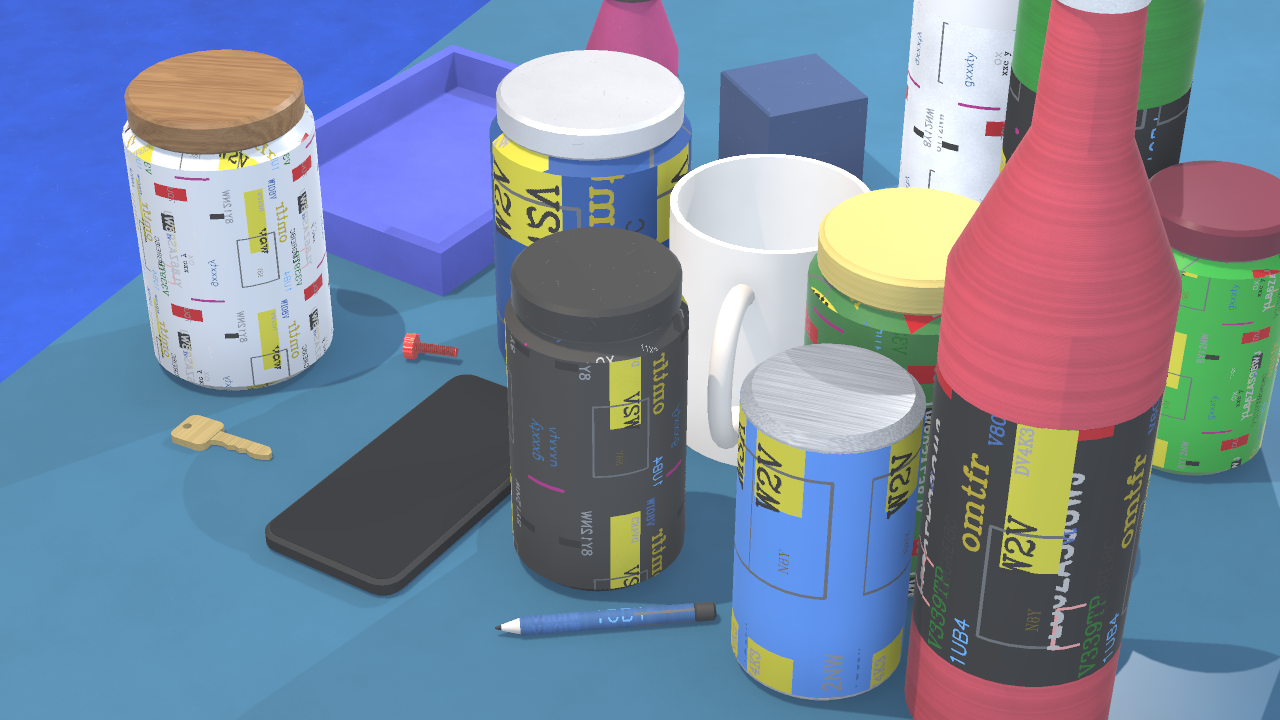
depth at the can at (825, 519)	727 millimeters
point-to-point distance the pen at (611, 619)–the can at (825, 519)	120 millimeters
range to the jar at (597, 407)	775 millimeters
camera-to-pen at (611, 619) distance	808 millimeters
